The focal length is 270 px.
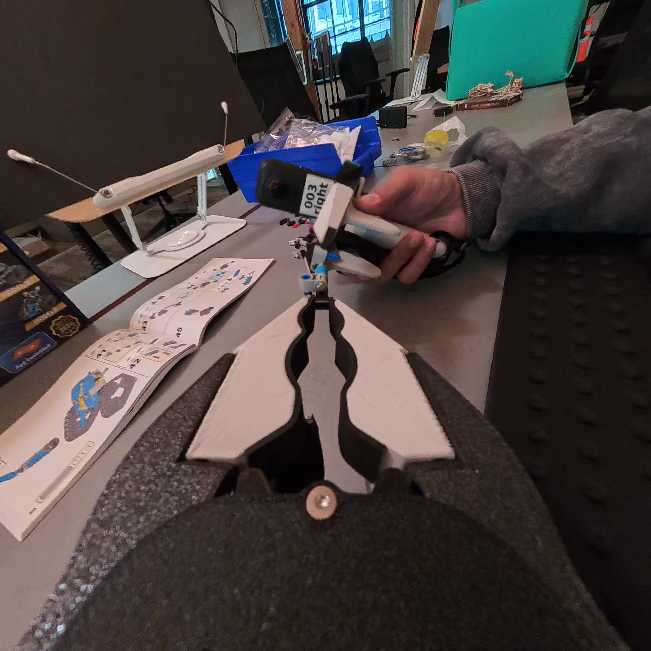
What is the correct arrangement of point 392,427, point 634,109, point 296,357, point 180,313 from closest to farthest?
point 392,427, point 296,357, point 180,313, point 634,109

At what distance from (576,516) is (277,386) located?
15.8 centimetres

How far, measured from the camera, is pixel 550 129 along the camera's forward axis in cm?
62.3

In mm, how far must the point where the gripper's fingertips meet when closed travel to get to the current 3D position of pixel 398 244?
125

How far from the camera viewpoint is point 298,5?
324.7 centimetres

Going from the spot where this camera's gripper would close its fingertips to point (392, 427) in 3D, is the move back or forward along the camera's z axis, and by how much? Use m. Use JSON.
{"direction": "back", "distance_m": 0.083}

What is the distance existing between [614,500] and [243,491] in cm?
17.9

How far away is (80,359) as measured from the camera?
310 millimetres

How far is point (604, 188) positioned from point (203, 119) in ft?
1.763

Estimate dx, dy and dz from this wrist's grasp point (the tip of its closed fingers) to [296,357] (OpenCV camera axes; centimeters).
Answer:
(-1.1, 2.6, -5.3)

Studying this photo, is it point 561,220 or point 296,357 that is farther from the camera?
point 561,220

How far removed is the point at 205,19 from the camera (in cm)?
44.9

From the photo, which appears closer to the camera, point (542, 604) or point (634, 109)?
point (542, 604)

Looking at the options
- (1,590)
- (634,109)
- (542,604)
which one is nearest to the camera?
(542,604)

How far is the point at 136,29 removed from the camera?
0.391 m

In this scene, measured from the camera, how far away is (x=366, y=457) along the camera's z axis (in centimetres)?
7.1

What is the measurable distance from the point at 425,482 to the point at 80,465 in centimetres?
28.7

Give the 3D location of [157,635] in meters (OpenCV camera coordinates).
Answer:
(-0.023, 0.043, 0.038)

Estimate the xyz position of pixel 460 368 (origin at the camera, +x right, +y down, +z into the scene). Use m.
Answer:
(0.110, 0.035, 0.221)

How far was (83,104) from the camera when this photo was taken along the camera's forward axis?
1.170ft

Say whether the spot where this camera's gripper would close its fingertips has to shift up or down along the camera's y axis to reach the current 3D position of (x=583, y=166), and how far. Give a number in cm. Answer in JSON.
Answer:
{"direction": "up", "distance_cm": 11.9}

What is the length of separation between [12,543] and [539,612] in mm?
315

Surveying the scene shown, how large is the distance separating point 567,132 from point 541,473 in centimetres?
28.3

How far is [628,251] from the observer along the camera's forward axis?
0.251 m

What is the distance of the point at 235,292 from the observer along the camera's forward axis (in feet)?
1.199

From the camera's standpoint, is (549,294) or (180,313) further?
(180,313)

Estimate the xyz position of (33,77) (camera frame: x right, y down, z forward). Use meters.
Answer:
(-0.352, -0.298, 0.329)
